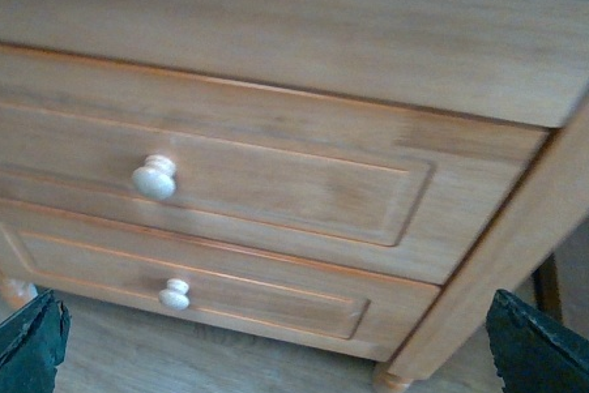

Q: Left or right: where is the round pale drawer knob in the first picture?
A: Left
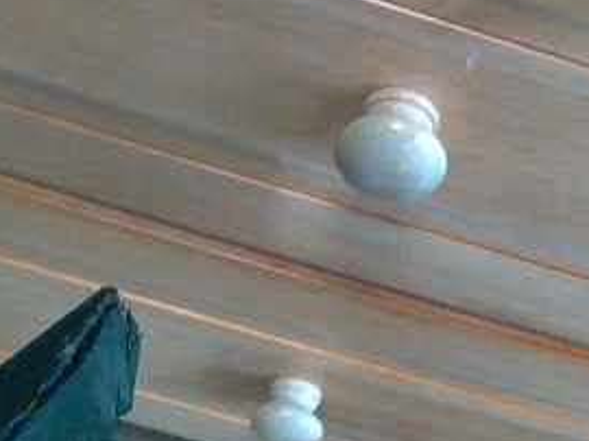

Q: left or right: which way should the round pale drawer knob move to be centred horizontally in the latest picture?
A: Left
